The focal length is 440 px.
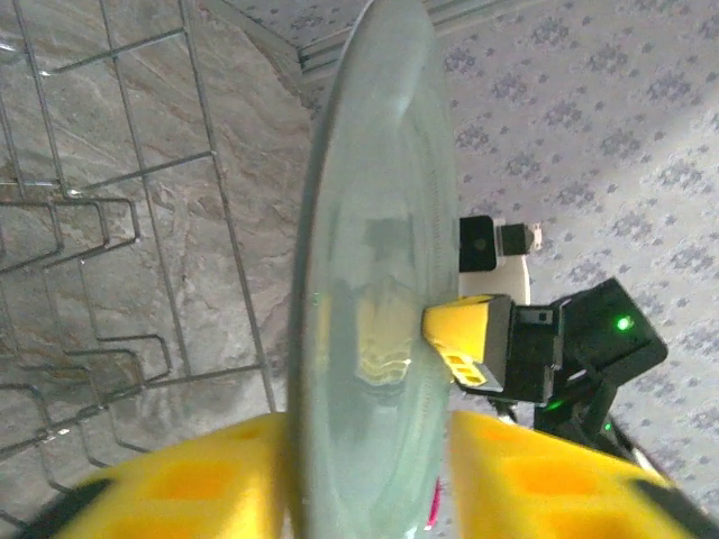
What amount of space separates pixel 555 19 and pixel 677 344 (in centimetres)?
49.1

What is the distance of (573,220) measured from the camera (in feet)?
2.113

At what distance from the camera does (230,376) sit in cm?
42.9

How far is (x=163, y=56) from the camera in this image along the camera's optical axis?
407 millimetres

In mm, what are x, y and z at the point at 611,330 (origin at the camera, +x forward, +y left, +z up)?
(326, -184, -45)

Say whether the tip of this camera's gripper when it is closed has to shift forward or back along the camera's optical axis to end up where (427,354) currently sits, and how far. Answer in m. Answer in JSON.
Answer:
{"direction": "forward", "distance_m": 0.157}

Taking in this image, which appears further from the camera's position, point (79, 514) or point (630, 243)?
point (630, 243)

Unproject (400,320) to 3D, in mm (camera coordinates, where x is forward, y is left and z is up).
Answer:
(207, -17, -24)

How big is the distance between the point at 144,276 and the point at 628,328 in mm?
376

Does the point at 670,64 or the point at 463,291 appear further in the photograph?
the point at 670,64

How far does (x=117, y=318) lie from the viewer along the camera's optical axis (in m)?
0.326

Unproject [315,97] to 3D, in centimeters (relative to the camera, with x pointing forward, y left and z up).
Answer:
(75.7, 8.6, 29.8)

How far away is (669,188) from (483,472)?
0.678 m

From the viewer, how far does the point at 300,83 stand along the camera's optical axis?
0.661 m

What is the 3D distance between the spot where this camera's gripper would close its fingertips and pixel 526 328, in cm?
22.1

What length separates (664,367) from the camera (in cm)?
63.2

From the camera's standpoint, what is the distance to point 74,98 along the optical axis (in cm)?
31.9

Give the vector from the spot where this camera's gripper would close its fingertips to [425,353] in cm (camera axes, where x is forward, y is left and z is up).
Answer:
(15.3, -3.2, -1.1)

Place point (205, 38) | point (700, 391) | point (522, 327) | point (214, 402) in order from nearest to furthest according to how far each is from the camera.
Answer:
point (522, 327) → point (214, 402) → point (205, 38) → point (700, 391)

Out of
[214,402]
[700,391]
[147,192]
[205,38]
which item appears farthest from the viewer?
[700,391]

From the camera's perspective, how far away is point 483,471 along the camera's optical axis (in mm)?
68

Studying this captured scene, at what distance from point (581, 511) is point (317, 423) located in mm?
45

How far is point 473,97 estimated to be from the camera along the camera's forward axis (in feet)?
2.184

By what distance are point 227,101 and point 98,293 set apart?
0.893ft

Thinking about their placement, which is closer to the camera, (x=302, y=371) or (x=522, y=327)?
(x=302, y=371)

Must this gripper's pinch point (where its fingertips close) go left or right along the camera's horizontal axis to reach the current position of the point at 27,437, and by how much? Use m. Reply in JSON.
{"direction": "left", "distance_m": 0.202}

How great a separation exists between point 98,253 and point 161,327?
0.080 metres
